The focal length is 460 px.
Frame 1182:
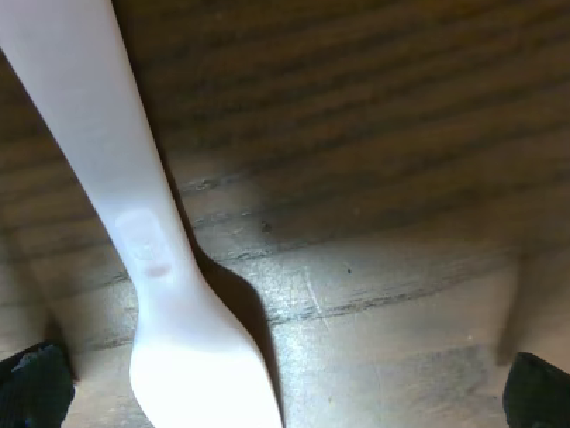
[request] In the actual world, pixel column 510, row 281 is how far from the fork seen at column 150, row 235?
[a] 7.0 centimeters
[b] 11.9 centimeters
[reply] [a]
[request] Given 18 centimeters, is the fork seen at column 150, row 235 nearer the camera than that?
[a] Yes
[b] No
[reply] [a]
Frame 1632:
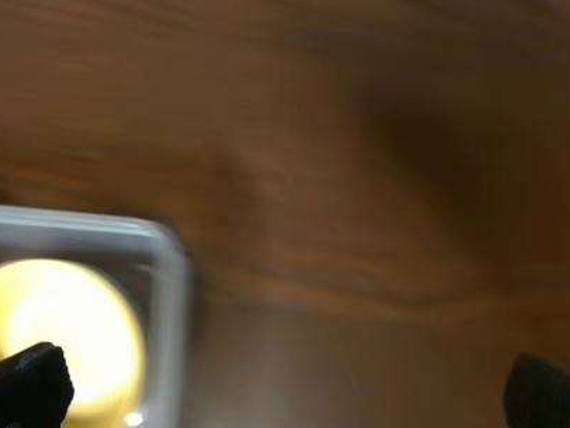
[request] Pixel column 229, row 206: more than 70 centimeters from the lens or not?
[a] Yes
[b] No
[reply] [b]
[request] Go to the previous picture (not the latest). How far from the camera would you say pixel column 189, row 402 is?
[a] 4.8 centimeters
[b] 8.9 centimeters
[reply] [b]
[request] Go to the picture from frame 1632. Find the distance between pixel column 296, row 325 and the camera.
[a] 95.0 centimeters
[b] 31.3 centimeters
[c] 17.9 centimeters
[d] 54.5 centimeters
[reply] [b]
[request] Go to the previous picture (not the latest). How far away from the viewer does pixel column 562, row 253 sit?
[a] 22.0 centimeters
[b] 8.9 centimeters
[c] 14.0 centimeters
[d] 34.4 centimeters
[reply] [b]
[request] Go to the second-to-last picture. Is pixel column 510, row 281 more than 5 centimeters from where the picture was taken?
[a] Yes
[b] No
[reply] [a]
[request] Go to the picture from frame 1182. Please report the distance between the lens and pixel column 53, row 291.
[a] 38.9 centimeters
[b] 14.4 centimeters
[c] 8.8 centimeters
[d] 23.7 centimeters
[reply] [c]
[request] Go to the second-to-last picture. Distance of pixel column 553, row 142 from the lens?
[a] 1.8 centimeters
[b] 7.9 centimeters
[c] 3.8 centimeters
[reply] [b]
